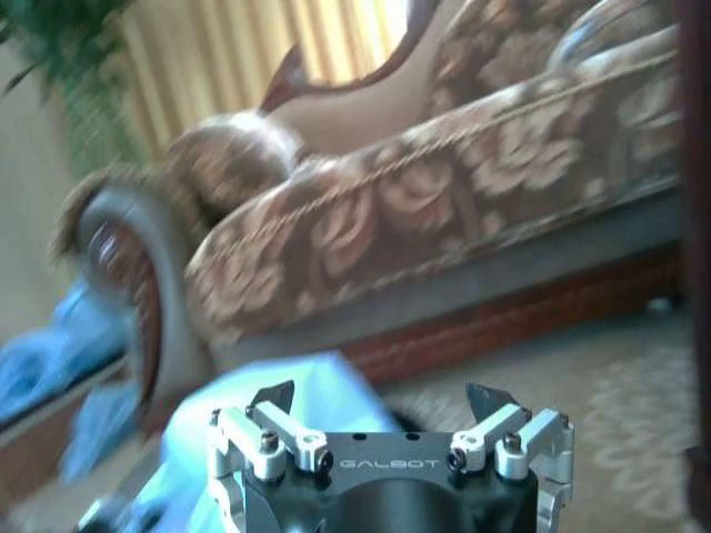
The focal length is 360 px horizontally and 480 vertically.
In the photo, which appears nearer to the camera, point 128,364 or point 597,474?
point 597,474

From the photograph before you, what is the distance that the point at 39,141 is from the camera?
7.262 feet

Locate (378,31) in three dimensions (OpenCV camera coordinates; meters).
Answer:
(0.113, -1.062, 2.107)

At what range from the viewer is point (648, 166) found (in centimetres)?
64.1

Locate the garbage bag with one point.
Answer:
[189,445]

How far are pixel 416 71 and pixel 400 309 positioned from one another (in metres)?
1.02

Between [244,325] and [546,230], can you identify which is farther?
[244,325]

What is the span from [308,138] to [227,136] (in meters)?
0.68

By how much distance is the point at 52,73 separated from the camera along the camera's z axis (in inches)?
66.09

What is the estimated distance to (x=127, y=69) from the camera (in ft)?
7.61

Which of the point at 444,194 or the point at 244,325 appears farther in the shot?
the point at 244,325

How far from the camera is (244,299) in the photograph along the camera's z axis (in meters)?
0.79

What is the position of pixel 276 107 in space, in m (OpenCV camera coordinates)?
(-0.384, -0.576, 1.668)

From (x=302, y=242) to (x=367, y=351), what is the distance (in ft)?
0.82

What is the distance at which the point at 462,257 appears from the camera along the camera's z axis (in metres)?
0.71

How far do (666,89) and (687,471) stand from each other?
483 millimetres

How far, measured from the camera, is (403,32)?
160.7 cm

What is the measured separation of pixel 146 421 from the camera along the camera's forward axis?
0.96 meters
